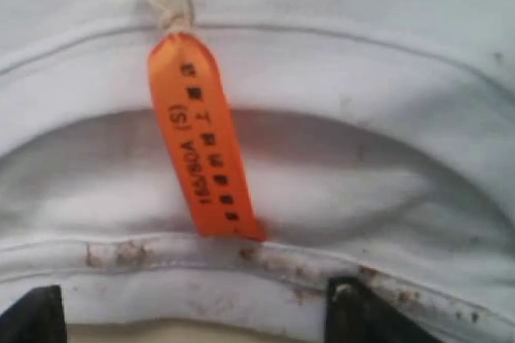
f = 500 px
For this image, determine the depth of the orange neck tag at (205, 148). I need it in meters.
approx. 0.106 meters
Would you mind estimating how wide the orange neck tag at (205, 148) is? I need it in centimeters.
approx. 1.5 centimeters
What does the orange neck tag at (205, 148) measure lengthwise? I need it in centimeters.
approx. 4.7 centimeters
